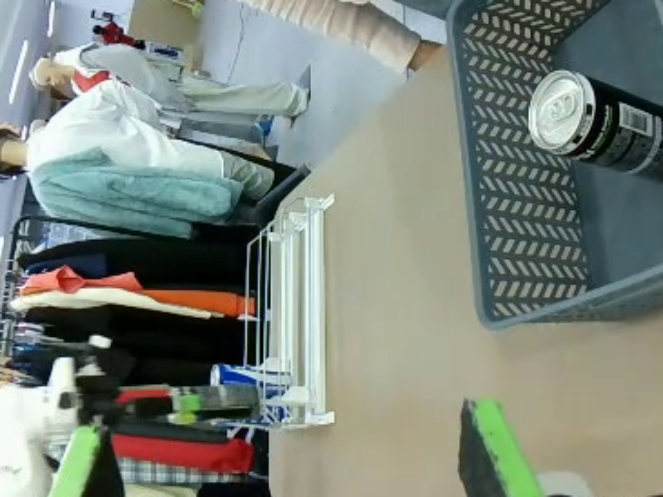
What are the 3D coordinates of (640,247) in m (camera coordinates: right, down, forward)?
(0.254, 0.002, 0.501)

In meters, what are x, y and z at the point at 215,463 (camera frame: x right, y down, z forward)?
(-0.294, 0.557, 1.617)

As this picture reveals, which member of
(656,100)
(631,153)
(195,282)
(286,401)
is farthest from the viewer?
(195,282)

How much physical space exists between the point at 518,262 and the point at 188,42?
15.487ft

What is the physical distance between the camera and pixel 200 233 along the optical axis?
6.456ft

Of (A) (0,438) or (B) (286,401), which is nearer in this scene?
(A) (0,438)

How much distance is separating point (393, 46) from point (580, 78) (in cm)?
49.8

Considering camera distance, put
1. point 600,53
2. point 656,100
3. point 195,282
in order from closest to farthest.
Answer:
point 656,100 → point 600,53 → point 195,282

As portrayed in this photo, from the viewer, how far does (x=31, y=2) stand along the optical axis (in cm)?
477.3

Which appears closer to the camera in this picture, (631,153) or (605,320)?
(631,153)

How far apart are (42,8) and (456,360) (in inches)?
212.40

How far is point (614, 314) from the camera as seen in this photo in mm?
487

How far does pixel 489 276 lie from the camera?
0.494m

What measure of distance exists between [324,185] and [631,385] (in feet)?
2.466

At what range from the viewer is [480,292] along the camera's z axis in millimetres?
486

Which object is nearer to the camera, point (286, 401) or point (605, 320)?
point (605, 320)

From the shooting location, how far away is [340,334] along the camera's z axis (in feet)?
3.355

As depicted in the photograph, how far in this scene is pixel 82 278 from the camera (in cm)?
174.7

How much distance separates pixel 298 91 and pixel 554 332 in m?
2.552

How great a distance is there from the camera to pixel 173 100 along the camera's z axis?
2739 millimetres

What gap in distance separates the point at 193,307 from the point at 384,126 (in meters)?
0.885

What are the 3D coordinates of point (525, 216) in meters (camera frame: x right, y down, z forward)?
(0.158, -0.024, 0.519)

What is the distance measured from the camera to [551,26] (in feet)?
1.895
